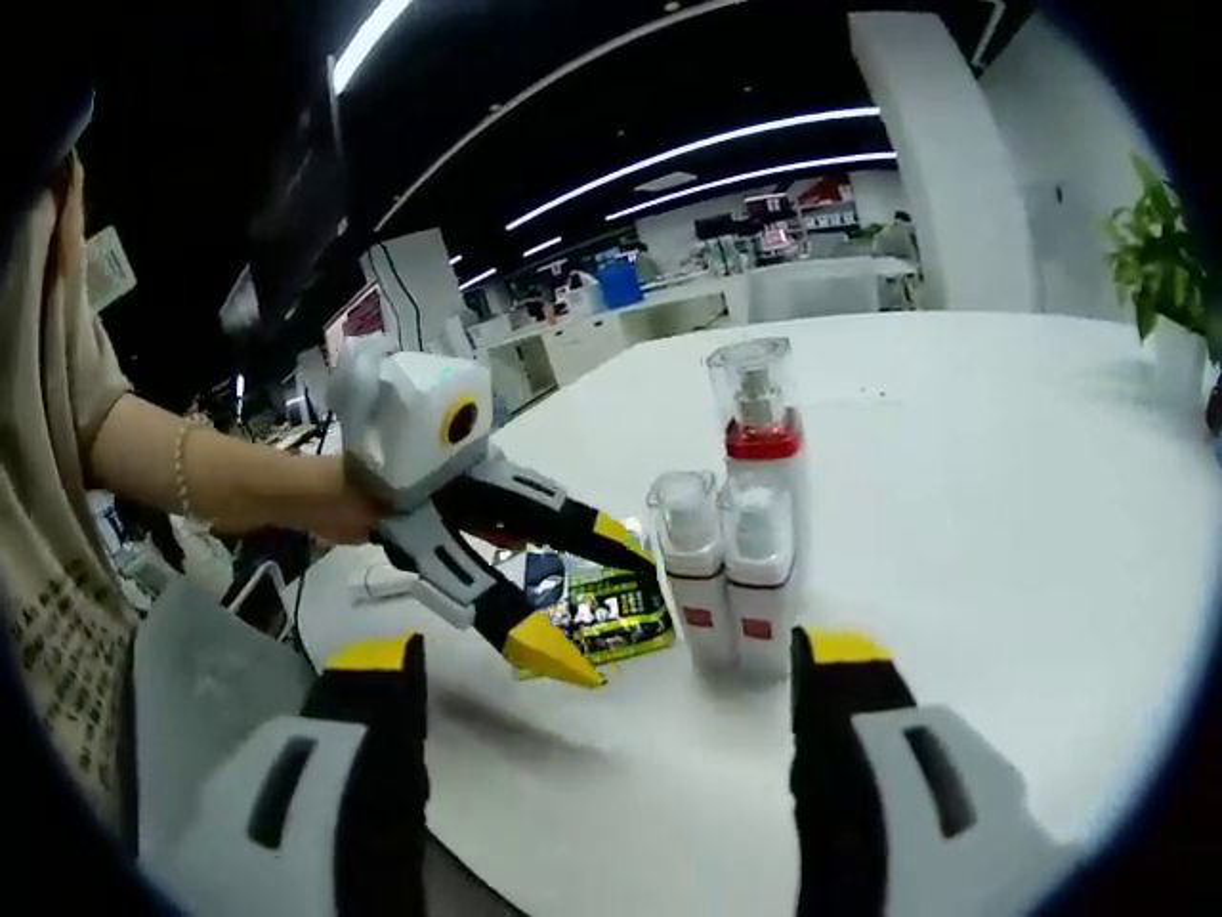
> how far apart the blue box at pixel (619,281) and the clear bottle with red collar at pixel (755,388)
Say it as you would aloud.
One hundred eighteen inches
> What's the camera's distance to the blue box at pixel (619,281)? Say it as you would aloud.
One hundred twelve inches
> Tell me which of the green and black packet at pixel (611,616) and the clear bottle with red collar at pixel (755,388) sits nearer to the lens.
The clear bottle with red collar
